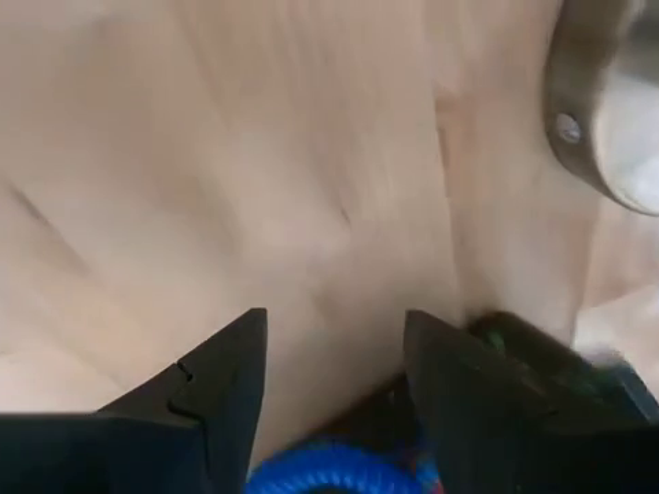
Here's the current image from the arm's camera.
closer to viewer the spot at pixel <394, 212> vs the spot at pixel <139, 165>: The spot at pixel <139, 165>.
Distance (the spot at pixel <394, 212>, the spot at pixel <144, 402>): 0.08 m.
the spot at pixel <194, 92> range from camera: 0.09 m.
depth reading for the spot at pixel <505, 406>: 0.07 m.
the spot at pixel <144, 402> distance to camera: 0.06 m.
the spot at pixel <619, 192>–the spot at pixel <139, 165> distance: 0.12 m.
